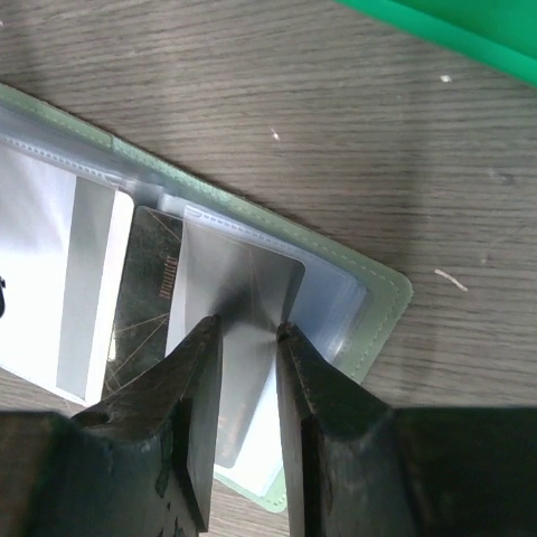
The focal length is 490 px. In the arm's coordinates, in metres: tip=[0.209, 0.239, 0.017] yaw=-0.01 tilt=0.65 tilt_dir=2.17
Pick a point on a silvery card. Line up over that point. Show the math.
Silvery card: at (242, 269)
Where the gripper would land: (249, 330)
Gap right in the picture ≈ -0.002 m
Gap up in the picture ≈ 0.020 m
Picture right, in the arm's axes = (cos(yaw), sin(yaw)) = (cos(-0.01), sin(-0.01)) = (1.000, -0.010)
Picture up, in the arm's axes = (-sin(yaw), cos(yaw)) = (0.010, 1.000)
Move = gap right × picture right + gap up × picture up = -0.002 × (1.000, -0.010) + 0.020 × (0.010, 1.000) = (-0.002, 0.020) m
Goal = tip + move = (0.209, 0.239) + (-0.002, 0.020) = (0.207, 0.259) m
Length of the move = √((-0.002)² + 0.020²) = 0.02010 m
Lined up before moving (within 0.02 m)? 0.02010 ≥ 0.02, so no
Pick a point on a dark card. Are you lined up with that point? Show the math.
Dark card: at (149, 280)
Where the gripper would land: (249, 330)
Gap right in the picture ≈ -0.033 m
Gap up in the picture ≈ 0.014 m
Picture right, in the arm's axes = (cos(yaw), sin(yaw)) = (cos(-0.01), sin(-0.01)) = (1.000, -0.010)
Picture up, in the arm's axes = (-sin(yaw), cos(yaw)) = (0.010, 1.000)
Move = gap right × picture right + gap up × picture up = -0.033 × (1.000, -0.010) + 0.014 × (0.010, 1.000) = (-0.033, 0.014) m
Goal = tip + move = (0.209, 0.239) + (-0.033, 0.014) = (0.176, 0.253) m
Length of the move = √((-0.033)² + 0.014²) = 0.036 m
Lined up (within 0.02 m)? 0.036 ≥ 0.02, so no
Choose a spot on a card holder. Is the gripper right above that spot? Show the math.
Card holder: at (370, 302)
Where the gripper would land: (249, 330)
Gap right in the picture ≈ 0.036 m
Gap up in the picture ≈ 0.012 m
Picture right, in the arm's axes = (cos(yaw), sin(yaw)) = (cos(-0.01), sin(-0.01)) = (1.000, -0.010)
Picture up, in the arm's axes = (-sin(yaw), cos(yaw)) = (0.010, 1.000)
Move = gap right × picture right + gap up × picture up = 0.036 × (1.000, -0.010) + 0.012 × (0.010, 1.000) = (0.036, 0.012) m
Goal = tip + move = (0.209, 0.239) + (0.036, 0.012) = (0.245, 0.251) m
Length of the move = √(0.036² + 0.012²) = 0.038 m
Lined up (within 0.02 m)? 0.038 ≥ 0.02, so no
